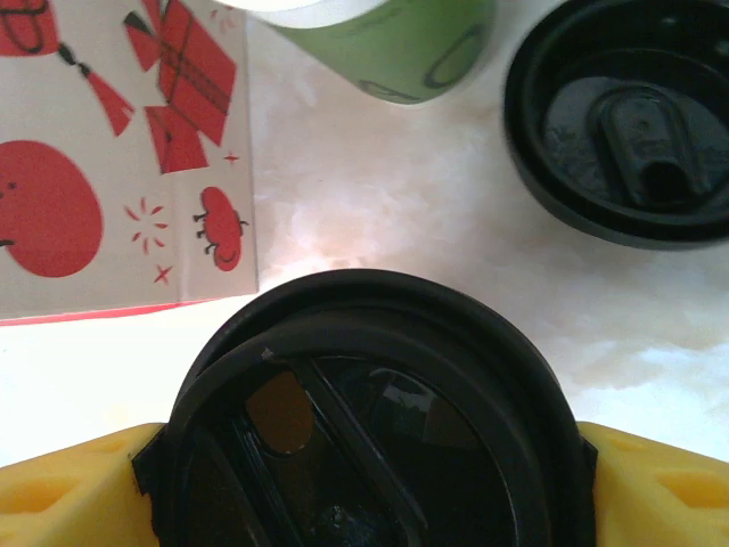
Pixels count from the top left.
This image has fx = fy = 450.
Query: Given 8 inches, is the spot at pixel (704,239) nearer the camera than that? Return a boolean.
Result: True
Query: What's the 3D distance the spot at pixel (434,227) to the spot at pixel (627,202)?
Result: About 3.0 inches
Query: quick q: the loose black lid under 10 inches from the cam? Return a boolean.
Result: True
